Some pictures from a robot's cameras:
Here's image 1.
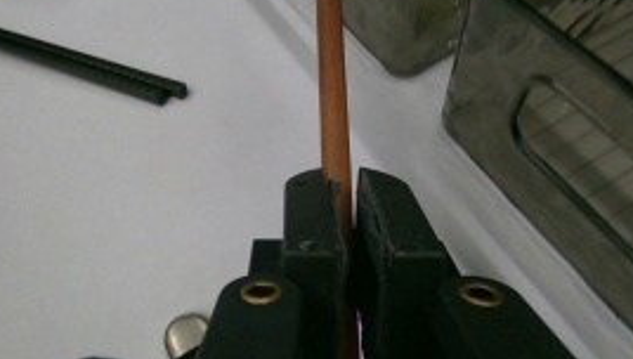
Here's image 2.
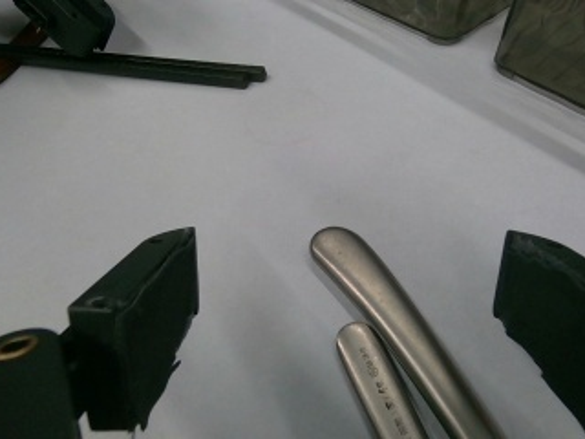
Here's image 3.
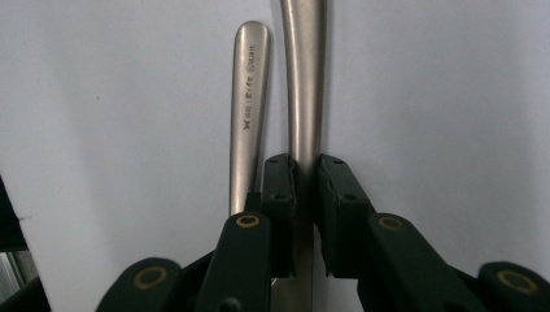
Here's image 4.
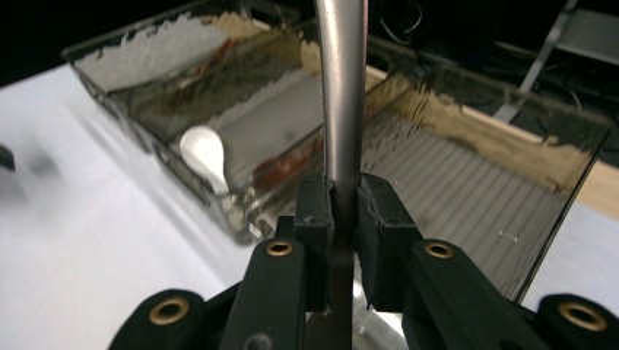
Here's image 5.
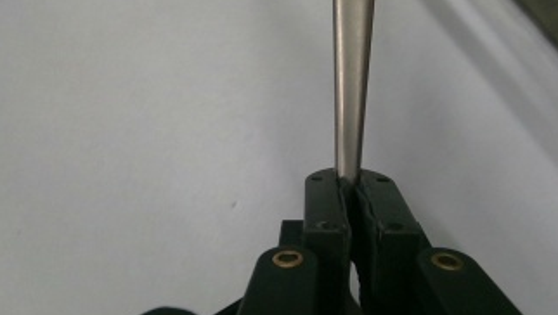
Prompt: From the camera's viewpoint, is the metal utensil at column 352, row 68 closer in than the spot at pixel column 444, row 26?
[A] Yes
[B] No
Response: [A] Yes

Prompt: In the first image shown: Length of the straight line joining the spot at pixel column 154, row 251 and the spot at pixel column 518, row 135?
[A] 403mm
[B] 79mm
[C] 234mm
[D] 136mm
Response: [D] 136mm

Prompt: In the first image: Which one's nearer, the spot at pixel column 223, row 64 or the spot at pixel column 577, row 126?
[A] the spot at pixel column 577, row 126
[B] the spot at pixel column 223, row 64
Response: [A] the spot at pixel column 577, row 126

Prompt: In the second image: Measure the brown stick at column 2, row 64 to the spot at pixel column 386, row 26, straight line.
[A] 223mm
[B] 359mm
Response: [A] 223mm

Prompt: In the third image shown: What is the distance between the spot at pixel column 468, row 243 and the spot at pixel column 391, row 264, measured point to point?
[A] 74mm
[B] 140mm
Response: [A] 74mm

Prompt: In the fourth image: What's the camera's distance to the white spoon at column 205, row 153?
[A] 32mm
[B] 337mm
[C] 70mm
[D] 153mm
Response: [B] 337mm

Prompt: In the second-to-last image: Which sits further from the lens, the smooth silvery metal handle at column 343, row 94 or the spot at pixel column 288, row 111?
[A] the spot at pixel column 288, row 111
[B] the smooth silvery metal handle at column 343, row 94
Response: [A] the spot at pixel column 288, row 111

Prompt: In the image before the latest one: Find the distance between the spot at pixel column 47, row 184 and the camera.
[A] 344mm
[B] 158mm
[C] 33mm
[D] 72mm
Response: [A] 344mm

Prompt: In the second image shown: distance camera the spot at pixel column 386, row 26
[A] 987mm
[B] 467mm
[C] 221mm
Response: [C] 221mm

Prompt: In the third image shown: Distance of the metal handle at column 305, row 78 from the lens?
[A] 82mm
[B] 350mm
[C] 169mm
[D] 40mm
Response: [A] 82mm

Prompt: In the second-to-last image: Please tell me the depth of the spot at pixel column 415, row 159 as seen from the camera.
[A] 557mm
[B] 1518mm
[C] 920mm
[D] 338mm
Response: [D] 338mm

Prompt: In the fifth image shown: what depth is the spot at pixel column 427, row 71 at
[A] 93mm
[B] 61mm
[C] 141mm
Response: [C] 141mm

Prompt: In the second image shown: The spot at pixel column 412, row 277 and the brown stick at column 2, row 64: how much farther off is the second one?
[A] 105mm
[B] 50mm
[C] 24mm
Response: [A] 105mm

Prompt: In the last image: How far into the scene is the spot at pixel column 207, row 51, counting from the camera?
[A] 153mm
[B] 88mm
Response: [A] 153mm

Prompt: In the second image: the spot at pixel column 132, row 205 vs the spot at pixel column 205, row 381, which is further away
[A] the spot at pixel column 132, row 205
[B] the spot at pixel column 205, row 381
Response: [A] the spot at pixel column 132, row 205

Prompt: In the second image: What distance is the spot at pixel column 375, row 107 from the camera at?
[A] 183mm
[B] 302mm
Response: [A] 183mm

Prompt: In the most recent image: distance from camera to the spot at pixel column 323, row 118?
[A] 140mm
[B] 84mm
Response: [A] 140mm

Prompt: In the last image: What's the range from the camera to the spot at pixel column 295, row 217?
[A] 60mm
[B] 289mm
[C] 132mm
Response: [C] 132mm

